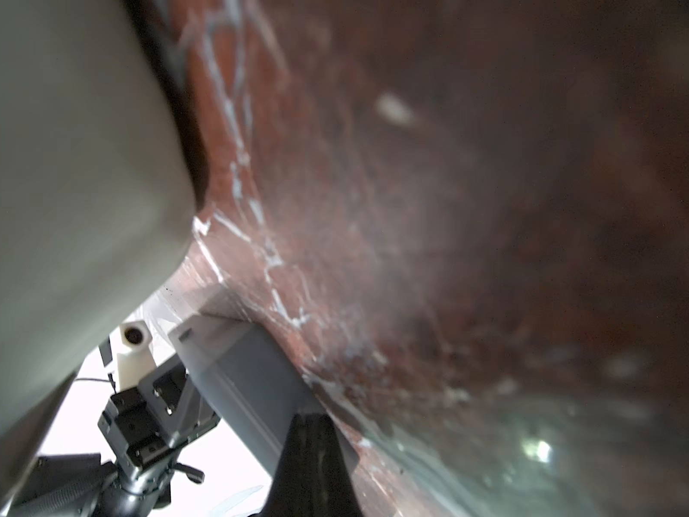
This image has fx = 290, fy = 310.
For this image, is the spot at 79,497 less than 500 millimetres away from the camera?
yes
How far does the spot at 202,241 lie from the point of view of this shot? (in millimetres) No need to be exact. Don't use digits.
eighty-eight millimetres
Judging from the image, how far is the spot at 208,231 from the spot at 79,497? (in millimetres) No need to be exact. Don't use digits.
three hundred twenty-eight millimetres
